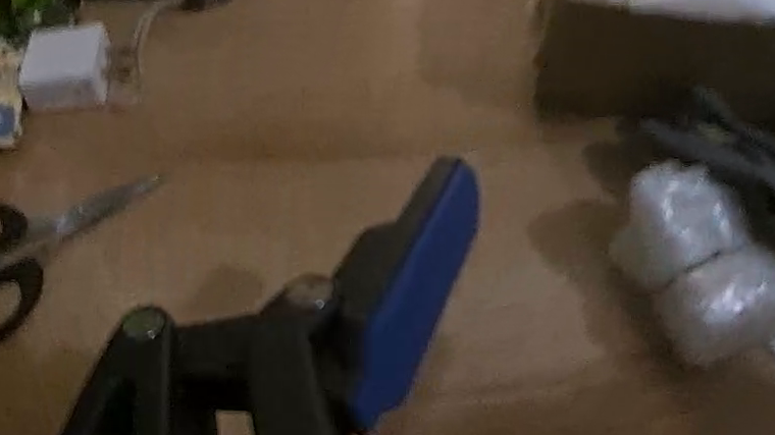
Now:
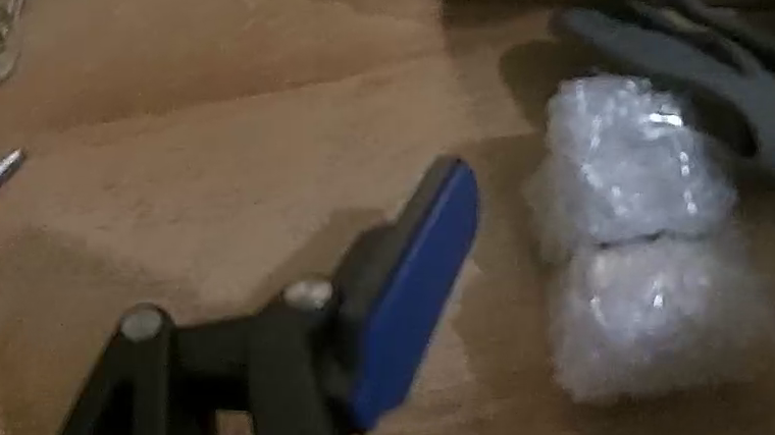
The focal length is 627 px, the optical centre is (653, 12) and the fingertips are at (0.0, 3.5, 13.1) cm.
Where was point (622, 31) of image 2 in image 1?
[681, 134]
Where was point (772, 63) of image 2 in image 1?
out of view
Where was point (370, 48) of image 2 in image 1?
[481, 131]
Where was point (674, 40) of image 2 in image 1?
[716, 143]
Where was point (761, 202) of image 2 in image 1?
out of view
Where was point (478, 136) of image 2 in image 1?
[573, 200]
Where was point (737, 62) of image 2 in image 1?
[759, 159]
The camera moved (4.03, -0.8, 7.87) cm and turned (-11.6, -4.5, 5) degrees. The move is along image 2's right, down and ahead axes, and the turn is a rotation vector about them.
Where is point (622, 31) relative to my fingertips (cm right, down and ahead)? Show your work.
Same point in image 1: (681, 134)
Lens distortion: small
With the camera's turn undone = (681, 134) rotated by (11.6, 4.5, -5) degrees = (735, 1)
Disparity in x = 735 - 622 = 113 px
Pixels from centre = 735 - 653 = 82 px
Depth = (focal length * move right - pixels from centre * move ahead) / disparity = (627 * 4.03 - 82 * 7.87) / 113 = (2526.81 - 645.34) / 113 = 1881.47 / 113 = 16.7 cm
Right of the camera = (x - centre x) * depth / focal length = (622 - 653) * 16.7 / 627 = -0.8 cm
Down from the camera = (y - centre y) * depth / focal length = (31 - 12) * 16.7 / 627 = 0.5 cm
From the fingertips = (right, down, depth) - fingertips = (-0.8, 0.5, 16.7) - (0.0, 3.5, 13.1) = (-0.8, -3.0, 3.6) cm
Would closing now pinch that exact spot? no
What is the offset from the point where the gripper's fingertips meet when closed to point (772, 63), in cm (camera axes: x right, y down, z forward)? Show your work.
Same point in image 1: out of view, so can't triangulate
Estimated depth ~ 16.4 cm
Right of the camera = (x - centre x) * depth / focal length = (772 - 653) * 16.4 / 627 = 3.1 cm
Down from the camera = (y - centre y) * depth / focal length = (63 - 12) * 16.4 / 627 = 1.3 cm
From the fingertips = (right, down, depth) - fingertips = (3.1, 1.3, 16.4) - (0.0, 3.5, 13.1) = (3.1, -2.2, 3.3) cm
Would closing now pinch that exact spot? no
